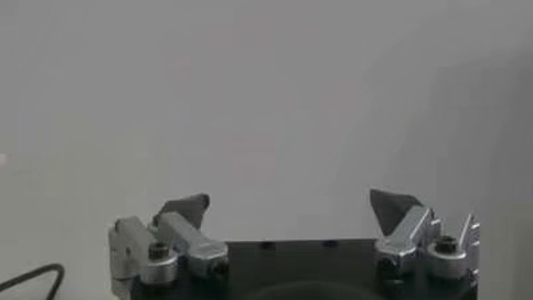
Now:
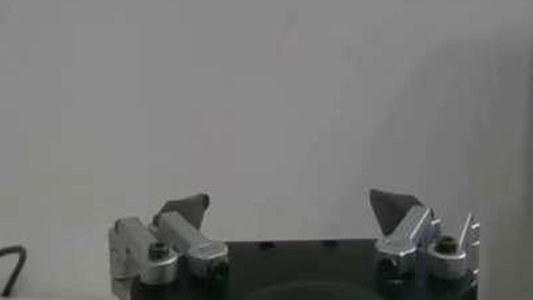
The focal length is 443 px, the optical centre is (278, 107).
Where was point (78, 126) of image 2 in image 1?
[110, 148]
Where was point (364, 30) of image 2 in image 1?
[384, 48]
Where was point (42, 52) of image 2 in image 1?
[76, 79]
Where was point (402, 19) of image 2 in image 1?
[421, 37]
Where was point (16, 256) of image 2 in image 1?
[55, 273]
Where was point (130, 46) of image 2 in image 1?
[158, 70]
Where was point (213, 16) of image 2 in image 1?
[236, 40]
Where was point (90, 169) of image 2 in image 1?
[122, 189]
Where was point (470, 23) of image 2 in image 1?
[490, 39]
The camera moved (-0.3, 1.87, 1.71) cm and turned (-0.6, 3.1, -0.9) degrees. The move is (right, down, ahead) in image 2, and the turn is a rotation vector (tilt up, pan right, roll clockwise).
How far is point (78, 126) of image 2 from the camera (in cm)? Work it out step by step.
In image 1: (110, 148)
Lens distortion: small
With the camera's turn undone = (110, 148) rotated by (0.6, -3.1, 0.9) degrees = (82, 141)
Shift in y = 141 - 126 = 15 px
Pixels from centre = 141 - 107 = 34 px
Depth = (focal length * move down - pixels from centre * move ahead) / shift = (443 * 1.87 - 34 * 1.71) / 15 = (828.41 - 58.14) / 15 = 770.27 / 15 = 51.4 cm
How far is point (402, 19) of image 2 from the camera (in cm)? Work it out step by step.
In image 1: (421, 37)
Lens distortion: small
With the camera's turn undone = (421, 37) rotated by (0.6, -3.1, 0.9) degrees = (396, 35)
Shift in y = 35 - 19 = 16 px
Pixels from centre = 35 - 107 = -72 px
Depth = (focal length * move down - pixels from centre * move ahead) / shift = (443 * 1.87 - (-72) * 1.71) / 16 = (828.41 - (-123.12)) / 16 = 951.53 / 16 = 59.5 cm
